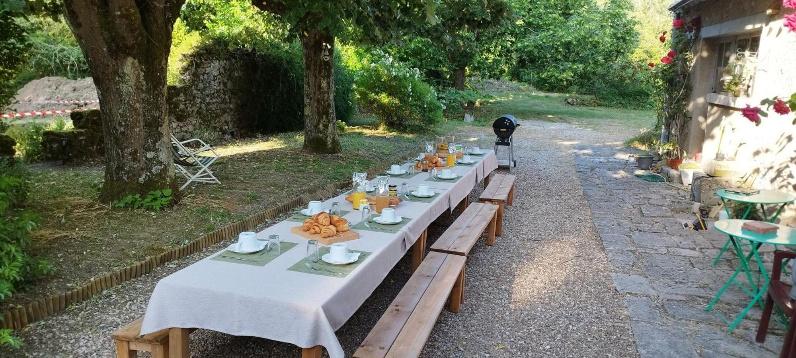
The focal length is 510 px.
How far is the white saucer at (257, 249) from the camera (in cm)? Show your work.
Endpoints: (226, 249), (266, 245)
Real size: about 21.4 cm
Apparent size = sqrt((266 - 226)^2 + (249 - 245)^2) = 40 px
Depth = focal length * real size / apparent size = 510 * 21.4 / 40 = 272.9 cm
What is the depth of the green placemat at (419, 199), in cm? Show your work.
Endpoints: (399, 196), (437, 196)
Real size: about 29.7 cm
Apparent size = 437 - 399 = 38 px
Depth = focal length * real size / apparent size = 510 * 29.7 / 38 = 398.6 cm
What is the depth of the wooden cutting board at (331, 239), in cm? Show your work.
Endpoints: (291, 232), (359, 237)
Real size: about 39.2 cm
Apparent size = sqrt((359 - 291)^2 + (237 - 232)^2) = 68 px
Depth = focal length * real size / apparent size = 510 * 39.2 / 68 = 294.0 cm
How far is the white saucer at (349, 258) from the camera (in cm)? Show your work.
Endpoints: (321, 259), (359, 258)
Real size: about 19.2 cm
Apparent size = sqrt((359 - 321)^2 + (259 - 258)^2) = 38 px
Depth = focal length * real size / apparent size = 510 * 19.2 / 38 = 257.7 cm
